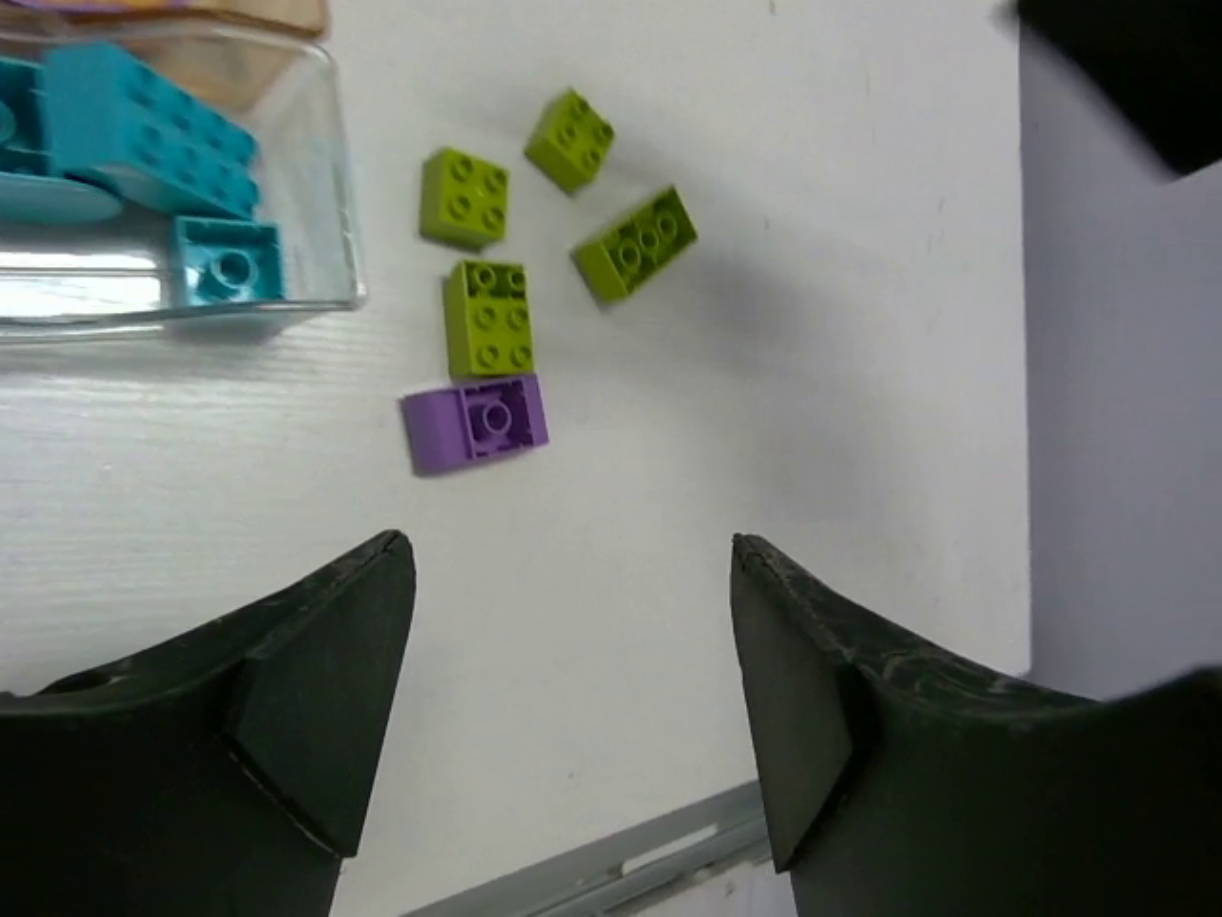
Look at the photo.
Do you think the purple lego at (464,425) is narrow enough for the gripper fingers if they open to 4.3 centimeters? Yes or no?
Yes
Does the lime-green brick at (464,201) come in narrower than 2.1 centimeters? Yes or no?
No
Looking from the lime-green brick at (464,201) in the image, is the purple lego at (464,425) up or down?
Down
